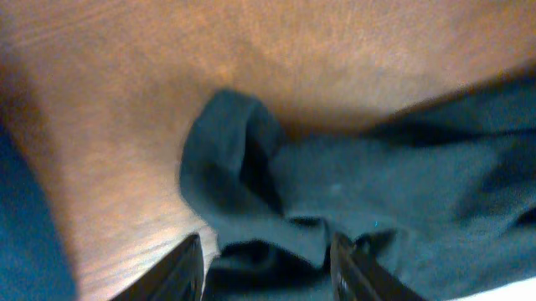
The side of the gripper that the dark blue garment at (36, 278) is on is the left.
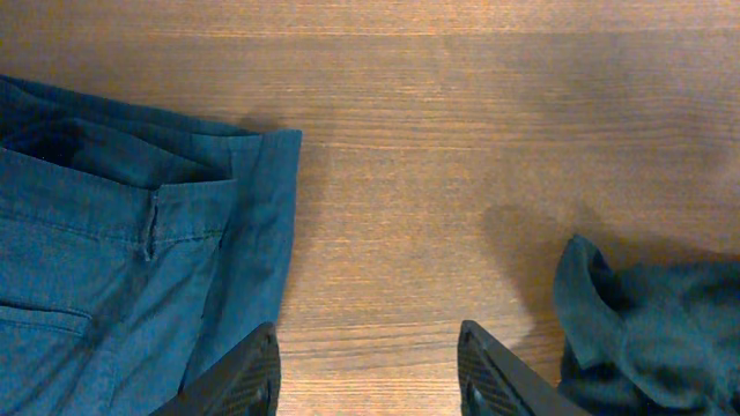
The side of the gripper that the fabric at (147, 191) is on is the left.
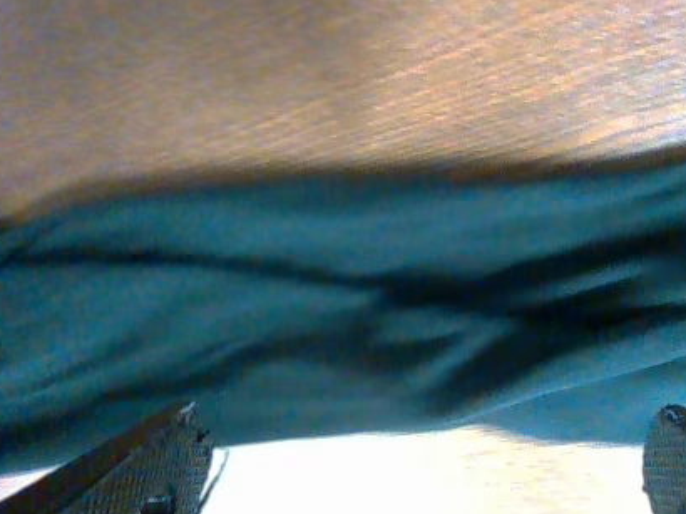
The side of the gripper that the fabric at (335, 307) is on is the left.
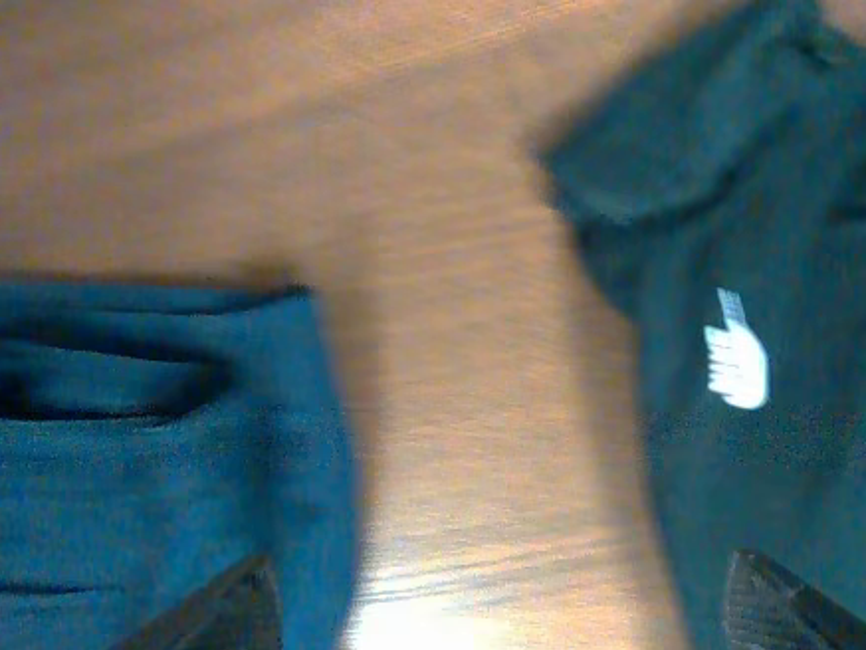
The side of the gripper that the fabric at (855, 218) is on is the right.
